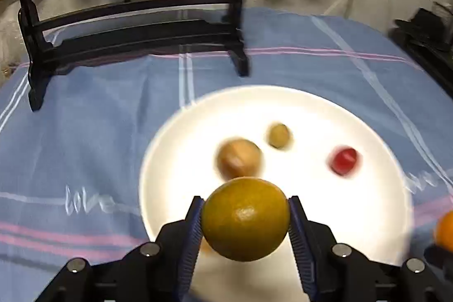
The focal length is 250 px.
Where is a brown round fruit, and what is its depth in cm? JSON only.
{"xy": [239, 157], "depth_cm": 22.6}
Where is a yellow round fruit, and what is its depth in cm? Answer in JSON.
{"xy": [245, 217], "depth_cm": 9.5}
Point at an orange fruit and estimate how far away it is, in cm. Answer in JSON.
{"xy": [449, 235], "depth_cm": 11.8}
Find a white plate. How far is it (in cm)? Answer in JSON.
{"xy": [367, 207], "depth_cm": 23.2}
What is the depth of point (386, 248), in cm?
18.6
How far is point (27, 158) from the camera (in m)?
0.226
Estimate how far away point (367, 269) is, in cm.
6.1
